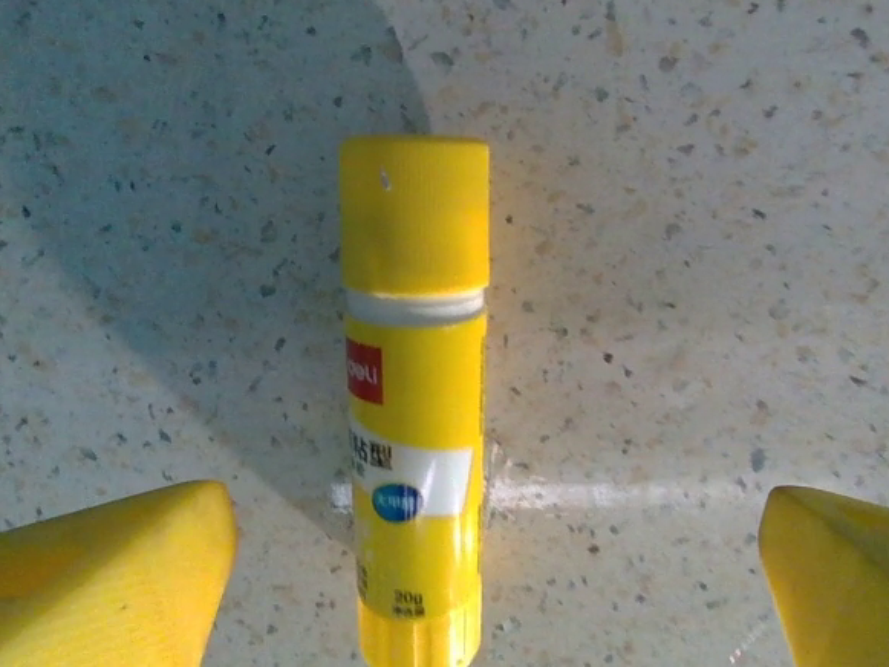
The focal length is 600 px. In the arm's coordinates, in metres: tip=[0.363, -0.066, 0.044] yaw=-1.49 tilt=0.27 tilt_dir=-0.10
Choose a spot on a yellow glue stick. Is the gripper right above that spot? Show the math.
Yellow glue stick: at (413, 191)
Going straight down, the gripper lands at: (491, 469)
Offset right in the picture ≈ -0.012 m
Offset up in the picture ≈ 0.050 m
Picture right, in the arm's axes = (cos(yaw), sin(yaw)) = (cos(-1.49), sin(-1.49)) = (0.081, -0.997)
Picture up, in the arm's axes = (-sin(yaw), cos(yaw)) = (0.997, 0.081)
Move = offset right · picture right + offset up · picture up = -0.012 · (0.081, -0.997) + 0.050 · (0.997, 0.081) = (0.049, 0.016) m
New position = tip + move = (0.363, -0.066) + (0.049, 0.016) = (0.412, -0.050) m
Distance to move = √(0.049² + 0.016²) = 0.052 m
Lined up (within 0.02 m)? 0.052 ≥ 0.02, so no
